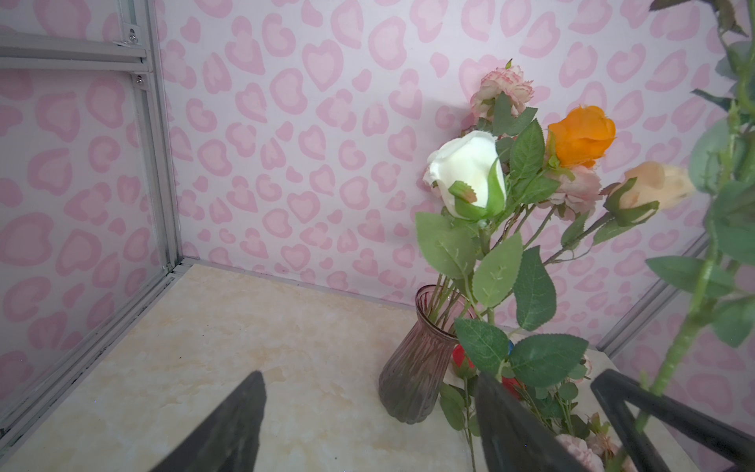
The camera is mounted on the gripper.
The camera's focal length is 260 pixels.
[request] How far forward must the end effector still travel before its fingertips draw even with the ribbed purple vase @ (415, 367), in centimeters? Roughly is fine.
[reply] 22 centimeters.
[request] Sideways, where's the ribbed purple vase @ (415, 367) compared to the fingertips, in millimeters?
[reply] 77 millimeters to the right.
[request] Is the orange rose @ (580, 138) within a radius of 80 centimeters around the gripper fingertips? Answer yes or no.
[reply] Yes.
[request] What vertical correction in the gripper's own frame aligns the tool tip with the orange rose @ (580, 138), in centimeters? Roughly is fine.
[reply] 5 centimeters up.
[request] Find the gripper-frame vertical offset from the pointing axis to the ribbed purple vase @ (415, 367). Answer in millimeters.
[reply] 266 millimeters down.
